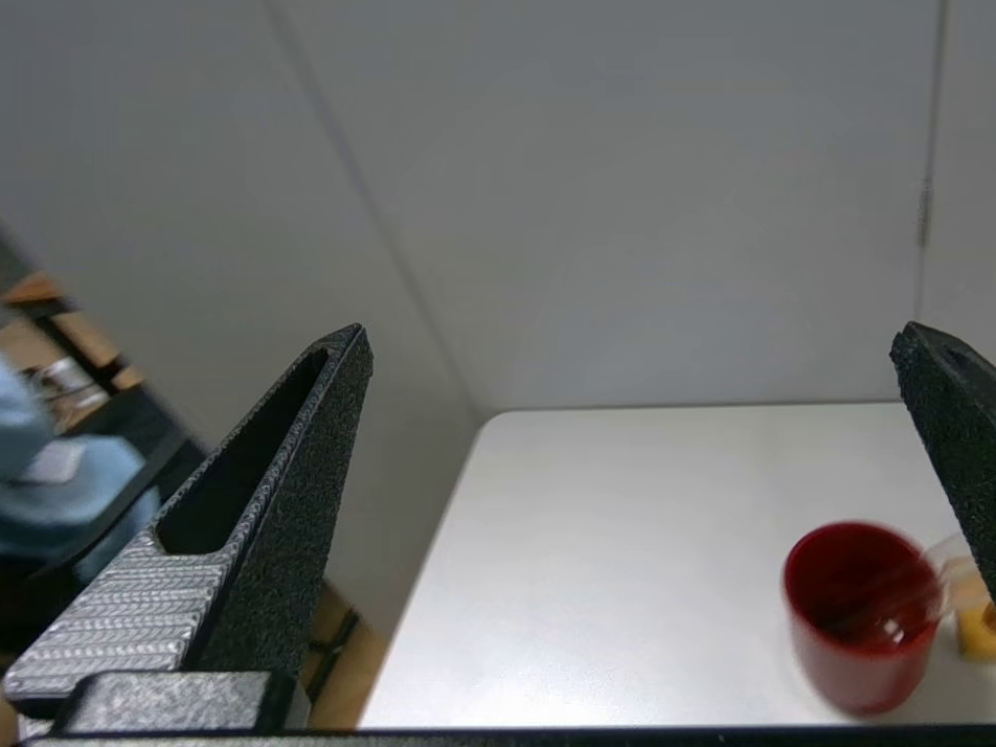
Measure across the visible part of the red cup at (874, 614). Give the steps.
Real span: about 8.0 cm
Endpoints: (792, 629), (938, 603)
Span in pixels = sqrt((938 - 792)^2 + (629 - 603)^2) = 148 px
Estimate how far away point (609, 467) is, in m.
0.597
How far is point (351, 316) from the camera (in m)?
0.651
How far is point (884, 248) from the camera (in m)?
0.469
